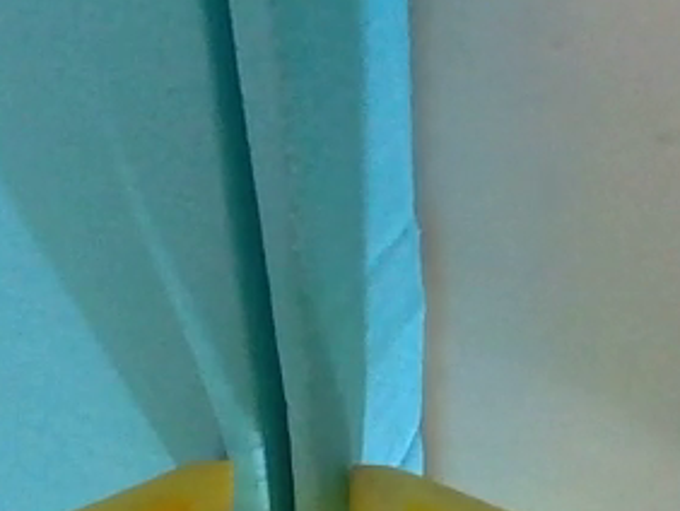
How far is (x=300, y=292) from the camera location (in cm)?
8.4

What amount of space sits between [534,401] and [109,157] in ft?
0.174

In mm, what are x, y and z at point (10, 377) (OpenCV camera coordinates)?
(-37, 14, 107)

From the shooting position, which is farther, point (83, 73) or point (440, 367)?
point (440, 367)

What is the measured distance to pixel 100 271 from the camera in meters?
0.092

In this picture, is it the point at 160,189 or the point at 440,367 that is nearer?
the point at 160,189

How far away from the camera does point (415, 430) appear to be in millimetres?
114

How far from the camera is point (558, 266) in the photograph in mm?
97

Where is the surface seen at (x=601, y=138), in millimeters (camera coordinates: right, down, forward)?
(24, -11, 89)

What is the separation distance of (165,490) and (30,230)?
30mm

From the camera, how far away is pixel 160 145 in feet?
0.267

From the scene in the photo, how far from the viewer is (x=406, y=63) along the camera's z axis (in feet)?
0.311

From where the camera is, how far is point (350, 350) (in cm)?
9.1

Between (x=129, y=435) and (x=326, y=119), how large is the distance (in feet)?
0.136

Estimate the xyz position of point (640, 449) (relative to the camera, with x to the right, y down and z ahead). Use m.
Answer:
(0.031, 0.020, 0.102)

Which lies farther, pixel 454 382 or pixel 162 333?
pixel 454 382

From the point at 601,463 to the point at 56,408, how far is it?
0.059 metres

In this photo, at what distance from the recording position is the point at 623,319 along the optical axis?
0.096 metres

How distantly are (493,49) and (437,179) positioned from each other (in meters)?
0.016

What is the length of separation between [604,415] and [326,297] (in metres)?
0.035

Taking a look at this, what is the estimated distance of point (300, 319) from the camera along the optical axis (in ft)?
0.277
